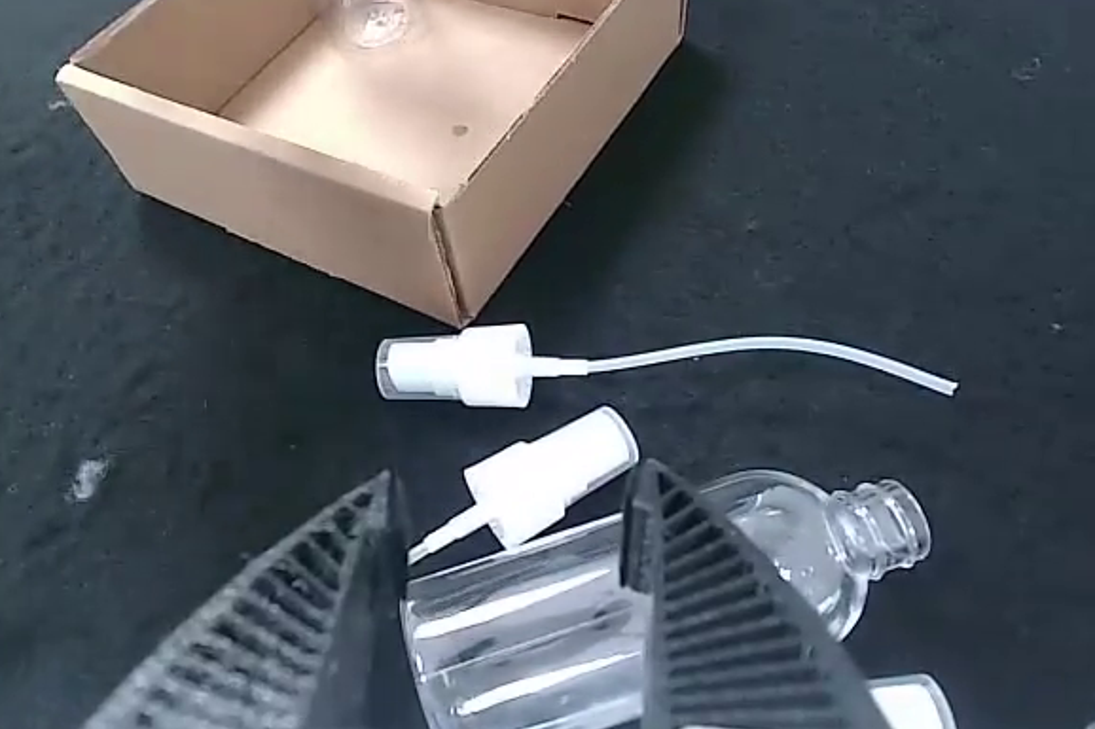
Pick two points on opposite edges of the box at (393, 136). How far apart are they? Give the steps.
Actual span ~ 17.5 cm
Edges: (95, 136), (610, 136)
Apparent span = 610 - 95 = 515 px
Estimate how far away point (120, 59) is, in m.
0.29
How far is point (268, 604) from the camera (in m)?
0.11
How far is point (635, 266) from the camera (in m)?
0.27
